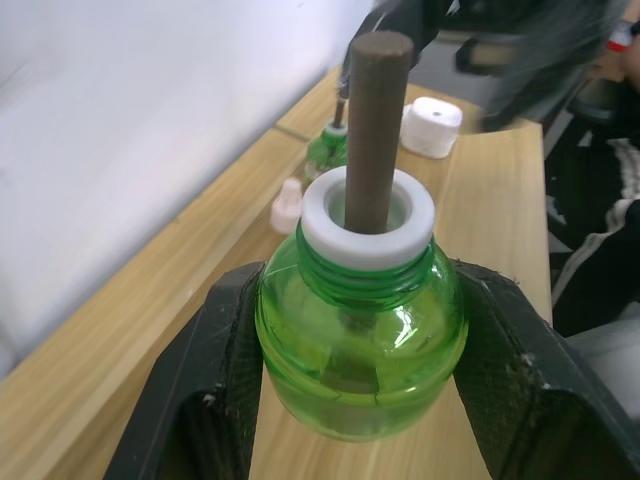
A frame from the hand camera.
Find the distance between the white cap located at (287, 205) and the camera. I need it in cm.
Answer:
29.8 cm
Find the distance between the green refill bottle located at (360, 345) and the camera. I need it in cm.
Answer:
6.8 cm
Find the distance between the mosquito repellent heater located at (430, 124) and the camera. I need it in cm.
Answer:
39.5 cm
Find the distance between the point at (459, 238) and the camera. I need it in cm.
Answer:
33.4 cm
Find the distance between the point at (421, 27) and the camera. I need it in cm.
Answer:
15.9 cm
